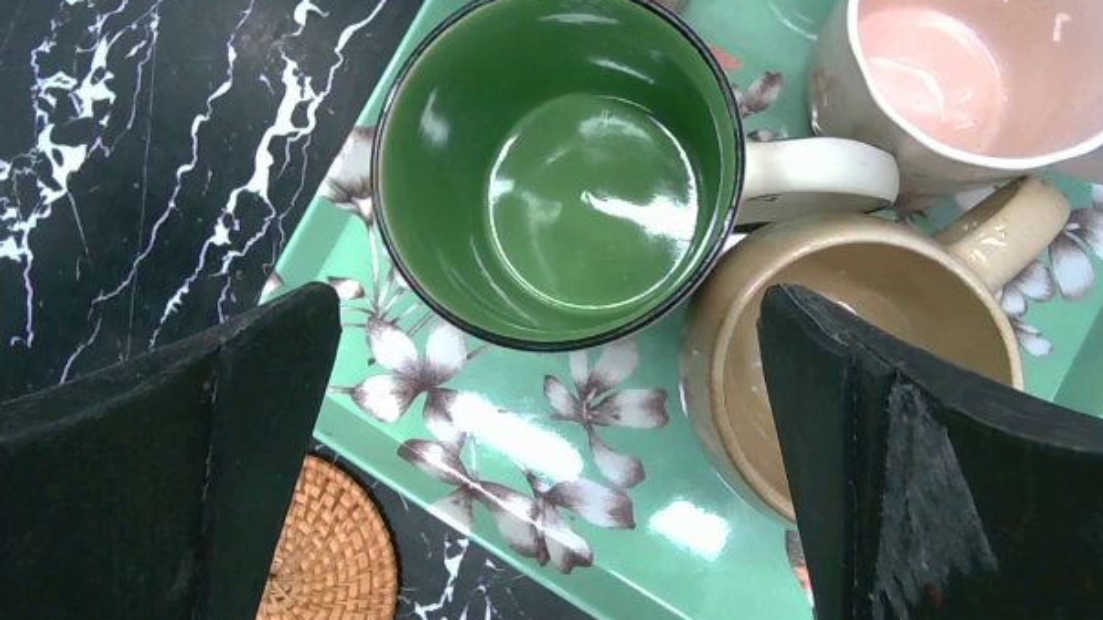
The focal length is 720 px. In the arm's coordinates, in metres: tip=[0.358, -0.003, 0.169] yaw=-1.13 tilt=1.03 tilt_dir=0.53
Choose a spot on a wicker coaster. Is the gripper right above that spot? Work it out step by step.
Wicker coaster: at (331, 591)
Going straight down, the gripper lands at: (605, 307)
Error right in the picture ≈ -0.116 m
Error up in the picture ≈ -0.118 m
Picture right, in the arm's axes = (cos(yaw), sin(yaw)) = (cos(-1.13), sin(-1.13)) = (0.427, -0.904)
Picture up, in the arm's axes = (-sin(yaw), cos(yaw)) = (0.904, 0.427)
Move = error right × picture right + error up × picture up = -0.116 × (0.427, -0.904) + (-0.118) × (0.904, 0.427) = (-0.156, 0.054) m
Target = tip + move = (0.358, -0.003) + (-0.156, 0.054) = (0.202, 0.051) m
Length of the move = √((-0.156)² + 0.054²) = 0.165 m
Lined up (within 0.02 m)? 0.165 ≥ 0.02, so no
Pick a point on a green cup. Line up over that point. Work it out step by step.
Green cup: at (562, 154)
Going straight down, the gripper lands at: (605, 307)
Error right in the picture ≈ -0.018 m
Error up in the picture ≈ 0.061 m
Picture right, in the arm's axes = (cos(yaw), sin(yaw)) = (cos(-1.13), sin(-1.13)) = (0.427, -0.904)
Picture up, in the arm's axes = (-sin(yaw), cos(yaw)) = (0.904, 0.427)
Move = error right × picture right + error up × picture up = -0.018 × (0.427, -0.904) + 0.061 × (0.904, 0.427) = (0.047, 0.042) m
Target = tip + move = (0.358, -0.003) + (0.047, 0.042) = (0.405, 0.039) m
Length of the move = √(0.047² + 0.042²) = 0.063 m
Lined up before moving (within 0.02 m)? 0.063 ≥ 0.02, so no
